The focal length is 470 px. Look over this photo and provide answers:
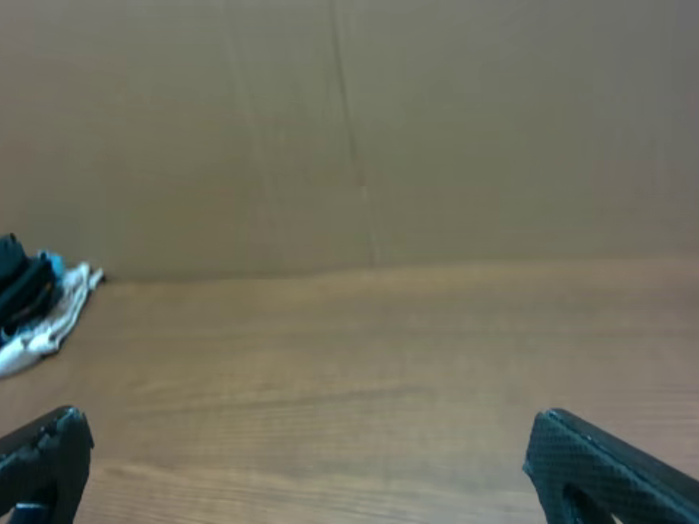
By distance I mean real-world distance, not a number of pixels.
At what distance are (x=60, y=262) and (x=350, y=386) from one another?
611mm

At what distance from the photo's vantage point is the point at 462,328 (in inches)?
23.50

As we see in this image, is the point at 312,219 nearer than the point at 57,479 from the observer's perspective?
No

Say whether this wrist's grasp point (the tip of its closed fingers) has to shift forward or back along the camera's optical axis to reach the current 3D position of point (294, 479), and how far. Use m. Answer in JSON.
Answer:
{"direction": "forward", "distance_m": 0.344}

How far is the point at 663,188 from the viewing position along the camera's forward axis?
0.627m

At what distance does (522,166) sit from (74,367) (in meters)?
0.673

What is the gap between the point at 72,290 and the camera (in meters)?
0.788

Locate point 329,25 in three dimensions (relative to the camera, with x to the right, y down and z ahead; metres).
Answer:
(-0.025, -0.291, 0.577)

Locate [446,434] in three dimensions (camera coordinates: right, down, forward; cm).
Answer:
(9.2, 16.5, 46.2)

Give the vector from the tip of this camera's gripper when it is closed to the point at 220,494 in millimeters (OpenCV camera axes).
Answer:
(-113, 184, 339)

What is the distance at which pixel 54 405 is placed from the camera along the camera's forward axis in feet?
1.888

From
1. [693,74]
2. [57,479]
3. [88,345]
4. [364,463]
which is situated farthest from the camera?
[88,345]

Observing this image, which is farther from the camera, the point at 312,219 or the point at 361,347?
the point at 312,219

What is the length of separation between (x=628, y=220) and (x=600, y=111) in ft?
0.516

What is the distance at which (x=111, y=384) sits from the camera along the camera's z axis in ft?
1.951

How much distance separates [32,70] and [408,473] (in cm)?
74.6

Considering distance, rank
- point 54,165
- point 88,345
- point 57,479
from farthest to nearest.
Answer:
point 54,165 → point 88,345 → point 57,479

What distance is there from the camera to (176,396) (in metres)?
0.558

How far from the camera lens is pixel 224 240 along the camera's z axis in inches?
30.33

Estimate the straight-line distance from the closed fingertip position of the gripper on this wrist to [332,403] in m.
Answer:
0.437

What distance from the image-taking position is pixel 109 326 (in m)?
0.722

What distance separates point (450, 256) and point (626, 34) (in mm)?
340

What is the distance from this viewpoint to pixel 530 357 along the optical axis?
535mm

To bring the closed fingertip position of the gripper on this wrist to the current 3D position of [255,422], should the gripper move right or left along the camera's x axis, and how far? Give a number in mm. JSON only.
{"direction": "left", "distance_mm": 94}

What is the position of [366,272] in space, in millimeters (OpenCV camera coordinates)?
(24, 17, 749)

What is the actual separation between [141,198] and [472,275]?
53.5cm

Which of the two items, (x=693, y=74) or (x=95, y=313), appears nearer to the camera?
(x=693, y=74)
